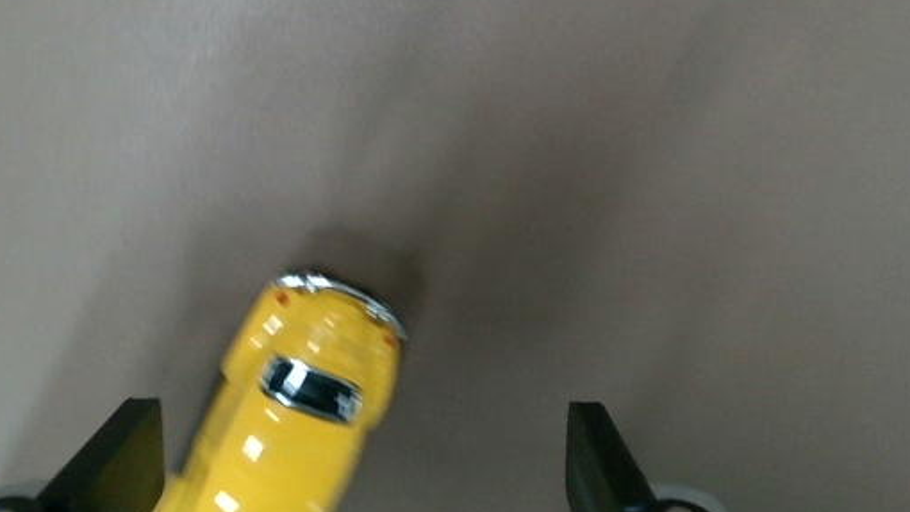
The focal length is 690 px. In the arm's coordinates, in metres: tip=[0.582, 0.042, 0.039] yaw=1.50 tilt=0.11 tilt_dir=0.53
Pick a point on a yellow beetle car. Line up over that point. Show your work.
Yellow beetle car: pixel (311, 359)
Spot straight below the gripper: (367, 397)
Error right in the picture ≈ -0.013 m
Error up in the picture ≈ 0.012 m
Picture right, in the arm's axes = (cos(yaw), sin(yaw)) = (cos(1.50), sin(1.50)) = (0.071, 0.997)
Picture up, in the arm's axes = (-sin(yaw), cos(yaw)) = (-0.997, 0.071)
Move = error right × picture right + error up × picture up = -0.013 × (0.071, 0.997) + 0.012 × (-0.997, 0.071) = (-0.013, -0.012) m
New position = tip + move = (0.582, 0.042) + (-0.013, -0.012) = (0.569, 0.030) m
Distance to move = √((-0.013)² + (-0.012)²) = 0.018 m
Lined up before moving (within 0.02 m)? 0.018 < 0.02, so yes
